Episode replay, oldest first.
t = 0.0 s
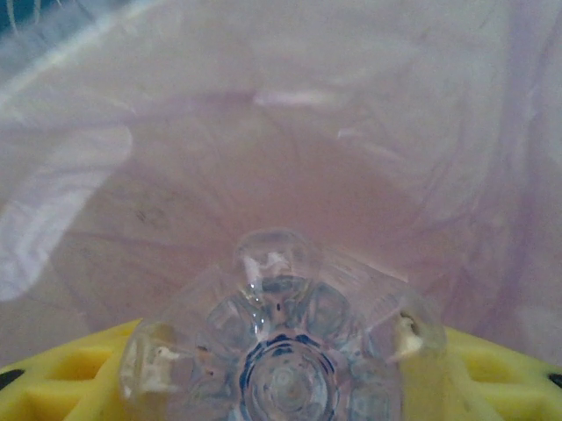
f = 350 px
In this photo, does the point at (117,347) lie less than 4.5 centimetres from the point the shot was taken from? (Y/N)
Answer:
N
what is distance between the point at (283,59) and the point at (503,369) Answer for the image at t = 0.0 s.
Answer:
roughly 13.2 centimetres
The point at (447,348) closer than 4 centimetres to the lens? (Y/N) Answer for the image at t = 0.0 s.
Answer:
N
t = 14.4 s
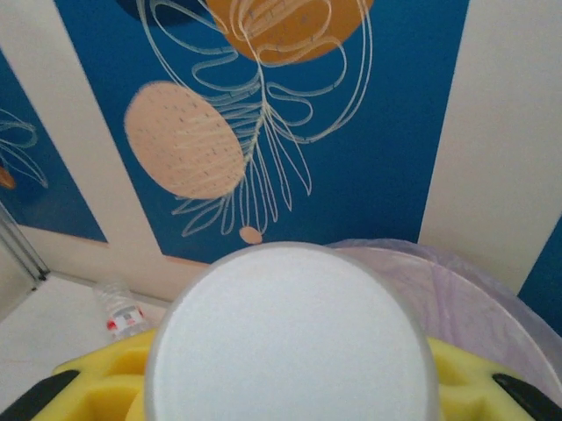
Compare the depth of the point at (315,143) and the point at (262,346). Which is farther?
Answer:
the point at (315,143)
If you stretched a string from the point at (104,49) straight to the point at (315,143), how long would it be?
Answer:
roughly 26.6 centimetres
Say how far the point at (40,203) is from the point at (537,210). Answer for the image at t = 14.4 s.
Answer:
roughly 77.8 centimetres
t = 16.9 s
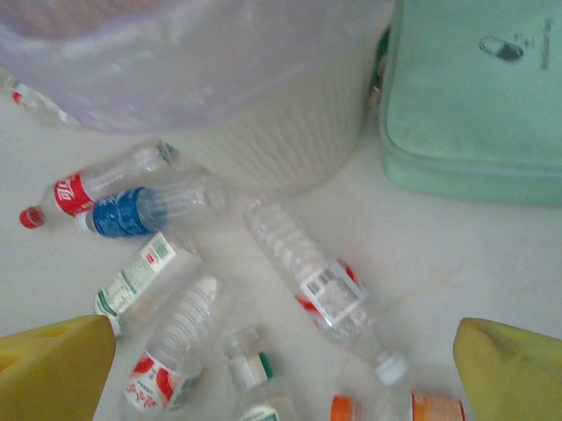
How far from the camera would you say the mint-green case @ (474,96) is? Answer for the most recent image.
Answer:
roughly 31.4 centimetres
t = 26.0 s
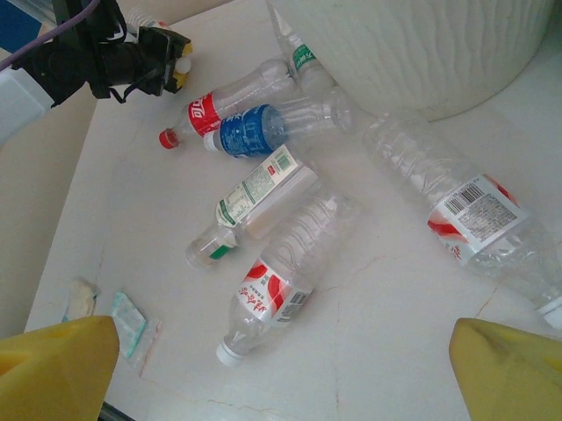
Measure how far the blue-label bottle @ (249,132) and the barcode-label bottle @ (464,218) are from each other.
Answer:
roughly 25.9 centimetres
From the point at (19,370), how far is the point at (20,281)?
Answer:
roughly 85.1 centimetres
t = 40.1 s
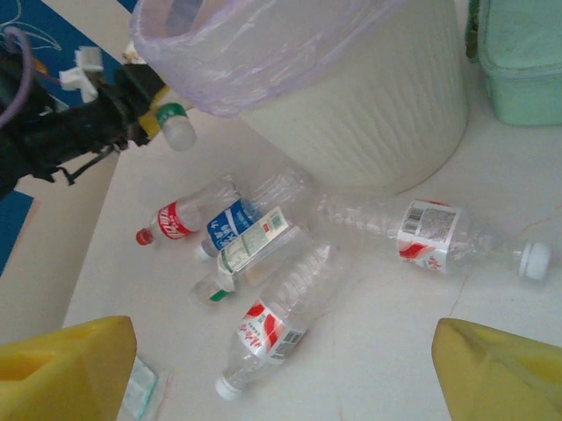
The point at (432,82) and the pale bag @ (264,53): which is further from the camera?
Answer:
the point at (432,82)
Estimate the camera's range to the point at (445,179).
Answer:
roughly 39.6 centimetres
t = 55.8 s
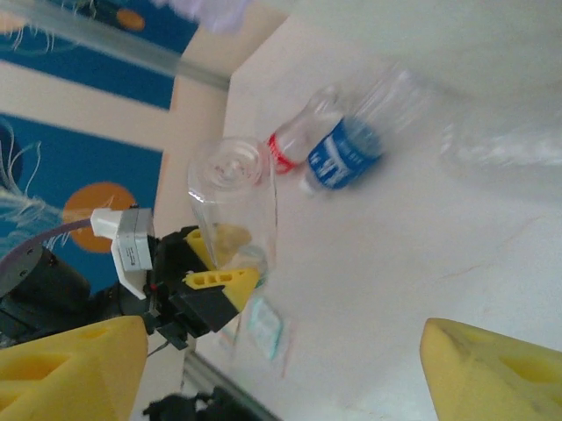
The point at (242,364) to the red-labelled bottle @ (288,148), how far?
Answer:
roughly 37.9 centimetres
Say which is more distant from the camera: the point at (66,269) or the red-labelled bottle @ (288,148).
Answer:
the red-labelled bottle @ (288,148)
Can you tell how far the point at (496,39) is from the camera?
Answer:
roughly 20.9 centimetres
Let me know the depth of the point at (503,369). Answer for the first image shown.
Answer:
roughly 6.8 centimetres
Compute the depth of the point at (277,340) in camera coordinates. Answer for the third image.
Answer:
roughly 38.9 centimetres
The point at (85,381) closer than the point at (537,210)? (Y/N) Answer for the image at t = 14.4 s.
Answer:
Y
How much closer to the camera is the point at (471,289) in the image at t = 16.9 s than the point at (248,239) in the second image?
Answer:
16.9 centimetres
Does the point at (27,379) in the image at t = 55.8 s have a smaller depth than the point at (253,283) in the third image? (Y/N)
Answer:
Y
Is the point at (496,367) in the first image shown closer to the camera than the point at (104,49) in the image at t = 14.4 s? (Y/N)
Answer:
Y
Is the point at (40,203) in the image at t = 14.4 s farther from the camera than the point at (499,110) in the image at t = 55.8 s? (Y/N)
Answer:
Y
